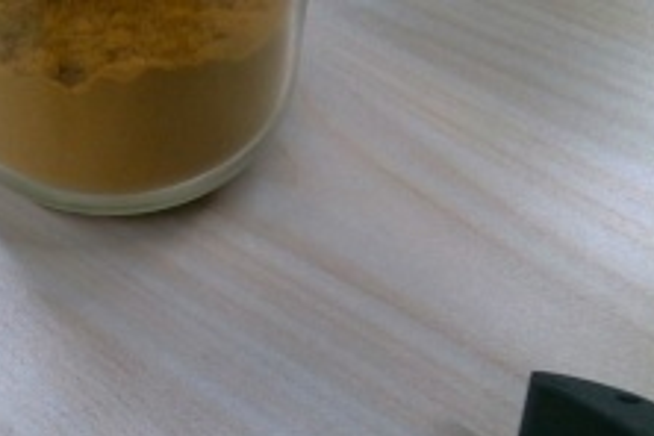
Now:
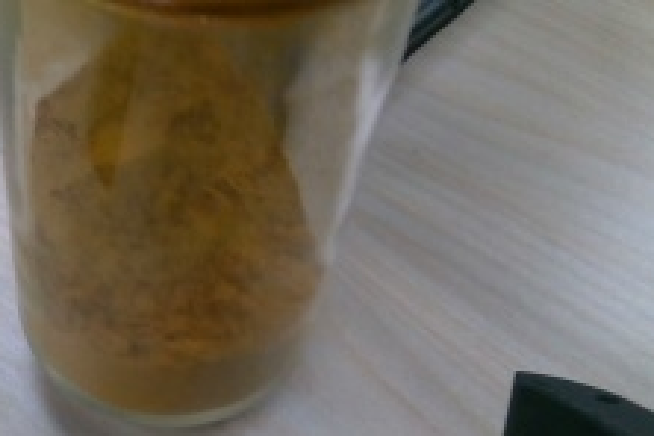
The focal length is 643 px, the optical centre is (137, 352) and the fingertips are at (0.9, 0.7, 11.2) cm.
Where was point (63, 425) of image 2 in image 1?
[0, 236]
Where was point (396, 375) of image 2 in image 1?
[395, 159]
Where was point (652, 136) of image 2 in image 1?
out of view
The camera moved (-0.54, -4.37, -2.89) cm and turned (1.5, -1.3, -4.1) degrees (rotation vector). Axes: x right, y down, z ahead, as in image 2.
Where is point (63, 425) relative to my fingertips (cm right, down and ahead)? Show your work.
Same point in image 1: (0, 236)
Lens distortion: small
Corrected for the turn = (0, 236) rotated by (-1.5, 1.3, 4.1) degrees = (24, 245)
Disparity in y = 245 - 425 = -180 px
Pixels from centre = 245 - 352 = -107 px
Depth = (focal length * move down - pixels from centre * move ahead) / disparity = (643 * (-4.37) - (-107) * (-2.89)) / (-180) = (-2809.91 - 309.23) / (-180) = -3119.14 / (-180) = 17.3 cm
Right of the camera = (x - centre x) * depth / focal length = (63 - 137) * 17.3 / 643 = -2.0 cm
Down from the camera = (y - centre y) * depth / focal length = (425 - 352) * 17.3 / 643 = 2.0 cm
From the fingertips = (right, down, depth) - fingertips = (-2.0, 2.0, 17.3) - (0.9, 0.7, 11.2) = (-2.9, 1.3, 6.1) cm
Would closing now pinch that exact spot? no
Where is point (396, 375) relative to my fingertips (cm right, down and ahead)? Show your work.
Same point in image 1: (395, 159)
Lens distortion: small
Corrected for the turn = (395, 159) rotated by (-1.5, 1.3, 4.1) degrees = (423, 195)
Disparity in y = 195 - 375 = -180 px
Pixels from centre = 195 - 352 = -157 px
Depth = (focal length * move down - pixels from centre * move ahead) / disparity = (643 * (-4.37) - (-157) * (-2.89)) / (-180) = (-2809.91 - 453.73) / (-180) = -3263.64 / (-180) = 18.1 cm
Right of the camera = (x - centre x) * depth / focal length = (396 - 137) * 18.1 / 643 = 7.3 cm
Down from the camera = (y - centre y) * depth / focal length = (375 - 352) * 18.1 / 643 = 0.6 cm
From the fingertips = (right, down, depth) - fingertips = (7.3, 0.6, 18.1) - (0.9, 0.7, 11.2) = (6.4, -0.1, 6.9) cm
Would closing now pinch that exact spot? no
